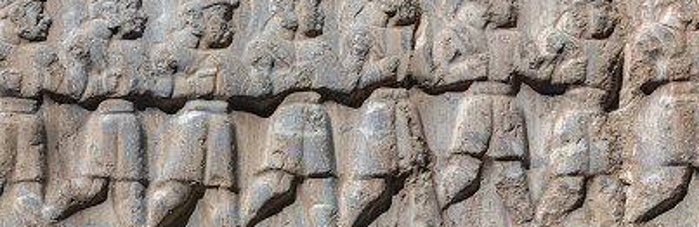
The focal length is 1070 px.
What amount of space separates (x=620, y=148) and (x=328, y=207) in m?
1.27

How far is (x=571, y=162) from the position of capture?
15.1 feet

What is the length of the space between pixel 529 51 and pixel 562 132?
372mm

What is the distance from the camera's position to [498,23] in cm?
457

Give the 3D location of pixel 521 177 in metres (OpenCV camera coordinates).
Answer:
(0.71, 0.27, 4.58)

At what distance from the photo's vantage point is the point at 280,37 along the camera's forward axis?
14.5 feet

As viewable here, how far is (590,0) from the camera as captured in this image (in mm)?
4590

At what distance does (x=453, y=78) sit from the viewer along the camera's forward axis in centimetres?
451

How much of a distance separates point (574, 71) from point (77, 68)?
2.06 meters

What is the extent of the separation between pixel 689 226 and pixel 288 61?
5.99ft

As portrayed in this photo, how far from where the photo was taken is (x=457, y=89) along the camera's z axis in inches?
180

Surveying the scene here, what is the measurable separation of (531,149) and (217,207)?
136cm

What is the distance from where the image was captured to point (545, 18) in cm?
464

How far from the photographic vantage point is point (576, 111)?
4.61m

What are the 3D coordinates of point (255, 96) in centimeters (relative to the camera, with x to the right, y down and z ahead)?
(-38, -7, 438)

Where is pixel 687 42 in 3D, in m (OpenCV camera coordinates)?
(1.41, -0.30, 4.63)

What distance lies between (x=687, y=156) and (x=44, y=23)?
8.94 feet

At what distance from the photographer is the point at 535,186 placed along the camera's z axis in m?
4.65
